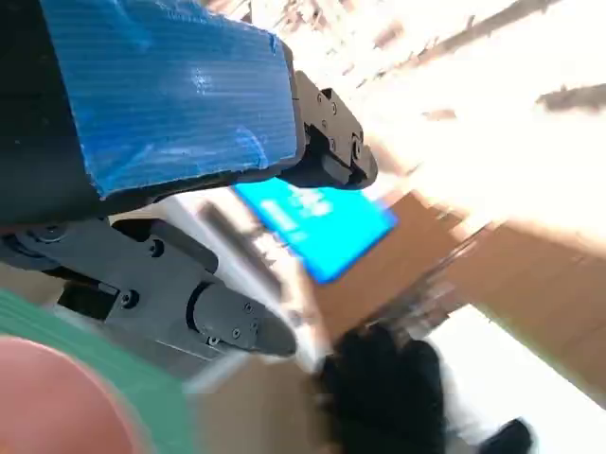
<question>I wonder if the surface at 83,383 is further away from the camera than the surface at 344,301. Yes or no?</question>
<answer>No</answer>
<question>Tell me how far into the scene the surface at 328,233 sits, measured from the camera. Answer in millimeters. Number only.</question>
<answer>1285</answer>
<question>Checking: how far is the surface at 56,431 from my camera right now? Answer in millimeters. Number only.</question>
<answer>282</answer>
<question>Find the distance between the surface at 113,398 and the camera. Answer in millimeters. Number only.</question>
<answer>300</answer>
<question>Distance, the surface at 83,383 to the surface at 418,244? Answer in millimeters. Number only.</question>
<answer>3664</answer>
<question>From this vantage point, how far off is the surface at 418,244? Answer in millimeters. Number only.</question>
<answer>3704</answer>
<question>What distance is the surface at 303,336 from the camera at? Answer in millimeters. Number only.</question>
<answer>1190</answer>
